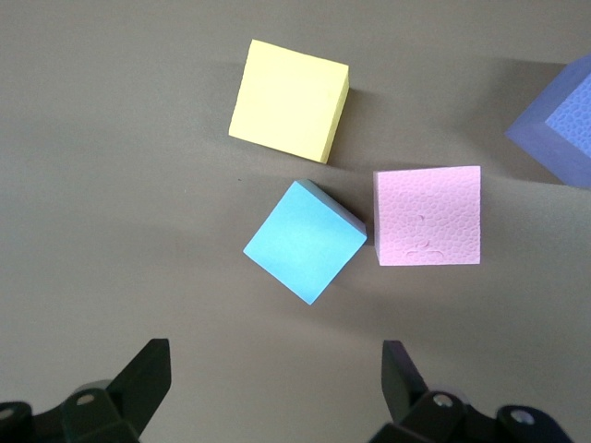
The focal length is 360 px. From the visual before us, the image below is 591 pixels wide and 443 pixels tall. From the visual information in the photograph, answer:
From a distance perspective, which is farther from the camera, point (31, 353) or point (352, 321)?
point (31, 353)

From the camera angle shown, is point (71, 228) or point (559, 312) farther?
point (71, 228)

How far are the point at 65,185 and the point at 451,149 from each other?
12.96 inches

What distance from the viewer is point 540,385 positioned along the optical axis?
0.928 feet

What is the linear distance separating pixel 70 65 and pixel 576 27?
15.38 inches

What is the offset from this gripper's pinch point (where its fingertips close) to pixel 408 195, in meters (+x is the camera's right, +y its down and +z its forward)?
(0.077, -0.081, 0.053)

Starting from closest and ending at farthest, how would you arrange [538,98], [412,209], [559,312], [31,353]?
[412,209]
[538,98]
[559,312]
[31,353]

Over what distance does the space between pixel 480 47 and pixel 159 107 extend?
0.829 feet

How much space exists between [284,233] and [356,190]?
0.084 m

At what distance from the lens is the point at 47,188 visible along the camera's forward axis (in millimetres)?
322

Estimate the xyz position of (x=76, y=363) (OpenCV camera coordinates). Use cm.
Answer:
(-21.5, 13.4, 34.4)

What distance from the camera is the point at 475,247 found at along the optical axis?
0.212 m

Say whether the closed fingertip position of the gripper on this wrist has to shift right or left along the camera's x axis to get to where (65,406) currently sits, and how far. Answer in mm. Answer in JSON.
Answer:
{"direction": "left", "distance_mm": 57}

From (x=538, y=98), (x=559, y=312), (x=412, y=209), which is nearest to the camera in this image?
(x=412, y=209)

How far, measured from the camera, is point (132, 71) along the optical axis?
296mm

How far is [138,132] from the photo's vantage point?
0.992ft

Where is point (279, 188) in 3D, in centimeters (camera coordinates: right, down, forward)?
(-1.6, -3.0, 29.2)

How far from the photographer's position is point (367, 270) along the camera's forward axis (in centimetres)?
29.0

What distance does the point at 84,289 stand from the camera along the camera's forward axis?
13.02 inches

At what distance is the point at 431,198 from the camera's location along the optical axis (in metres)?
0.215

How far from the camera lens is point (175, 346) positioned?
1.067ft

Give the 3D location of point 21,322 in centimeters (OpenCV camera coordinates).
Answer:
(-27.0, 9.5, 34.6)

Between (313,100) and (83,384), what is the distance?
34.2cm

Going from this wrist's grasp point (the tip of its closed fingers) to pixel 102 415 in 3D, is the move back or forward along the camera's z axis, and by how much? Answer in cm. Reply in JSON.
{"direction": "back", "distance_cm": 6.9}

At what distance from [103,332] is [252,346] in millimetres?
144

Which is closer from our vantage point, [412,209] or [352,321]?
[412,209]

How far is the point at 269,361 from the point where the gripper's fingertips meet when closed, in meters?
0.161
